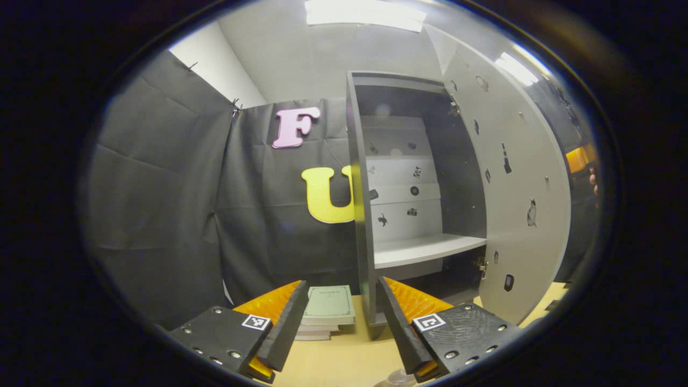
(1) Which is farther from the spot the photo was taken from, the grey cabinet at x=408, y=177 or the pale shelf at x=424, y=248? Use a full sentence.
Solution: When the grey cabinet at x=408, y=177 and the pale shelf at x=424, y=248 are compared by camera distance, the farther is the grey cabinet.
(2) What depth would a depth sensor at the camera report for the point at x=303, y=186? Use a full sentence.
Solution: The point at x=303, y=186 is at a depth of 919 millimetres.
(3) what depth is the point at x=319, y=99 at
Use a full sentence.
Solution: In this image, the depth of the point at x=319, y=99 is roughly 1136 millimetres.
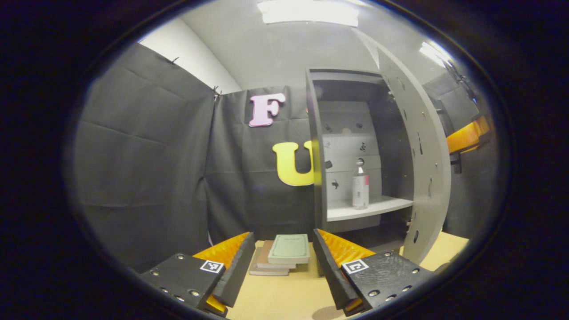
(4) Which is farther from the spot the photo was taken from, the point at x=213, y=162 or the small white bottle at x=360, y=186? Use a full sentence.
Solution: When the point at x=213, y=162 and the small white bottle at x=360, y=186 are compared by camera distance, the farther is the point at x=213, y=162.
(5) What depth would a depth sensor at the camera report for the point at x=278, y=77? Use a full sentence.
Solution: The point at x=278, y=77 is at a depth of 2296 millimetres.
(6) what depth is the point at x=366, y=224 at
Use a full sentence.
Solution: In this image, the depth of the point at x=366, y=224 is roughly 633 millimetres.
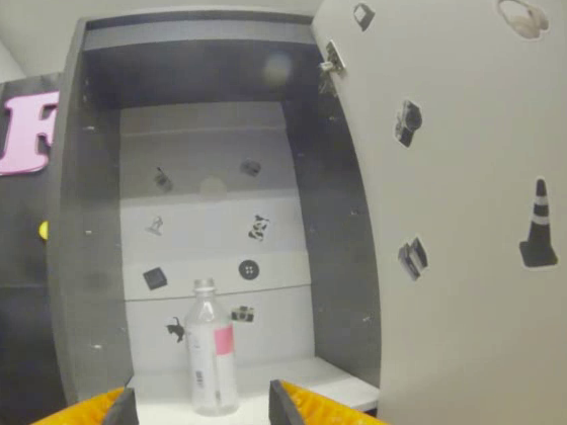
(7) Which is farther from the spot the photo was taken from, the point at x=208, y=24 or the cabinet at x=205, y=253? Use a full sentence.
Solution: When the point at x=208, y=24 and the cabinet at x=205, y=253 are compared by camera distance, the farther is the cabinet at x=205, y=253.
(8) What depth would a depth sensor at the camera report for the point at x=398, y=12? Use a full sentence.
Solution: The point at x=398, y=12 is at a depth of 285 millimetres.
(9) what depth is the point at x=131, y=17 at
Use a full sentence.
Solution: In this image, the depth of the point at x=131, y=17 is roughly 411 millimetres.
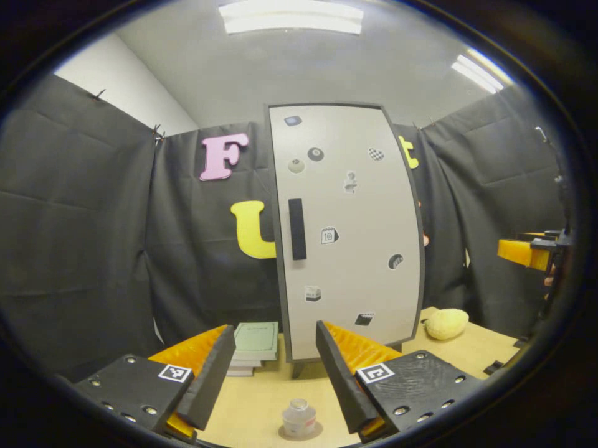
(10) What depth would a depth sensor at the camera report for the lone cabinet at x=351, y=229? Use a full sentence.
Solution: The lone cabinet at x=351, y=229 is at a depth of 505 millimetres.
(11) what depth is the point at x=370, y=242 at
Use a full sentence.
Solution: In this image, the depth of the point at x=370, y=242 is roughly 501 millimetres.
